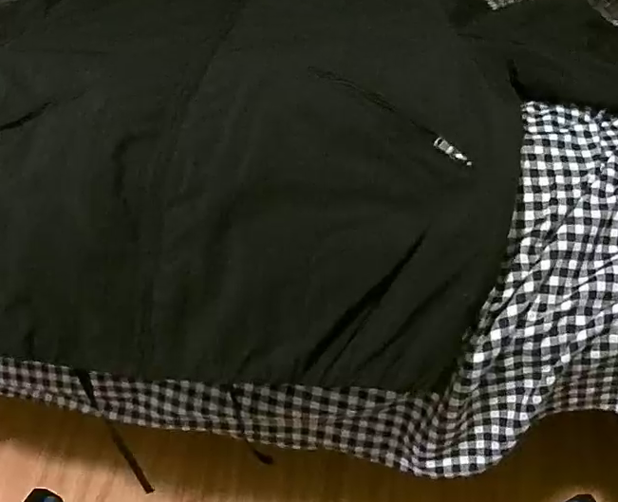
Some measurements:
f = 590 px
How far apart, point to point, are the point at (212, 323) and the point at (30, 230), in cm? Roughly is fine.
16cm

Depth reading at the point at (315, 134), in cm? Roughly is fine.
43cm

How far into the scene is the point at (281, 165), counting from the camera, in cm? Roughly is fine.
42cm

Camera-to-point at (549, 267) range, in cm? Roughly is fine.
41cm

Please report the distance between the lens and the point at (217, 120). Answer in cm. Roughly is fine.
44cm

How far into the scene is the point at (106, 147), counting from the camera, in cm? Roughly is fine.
43cm

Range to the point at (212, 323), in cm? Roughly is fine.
40cm

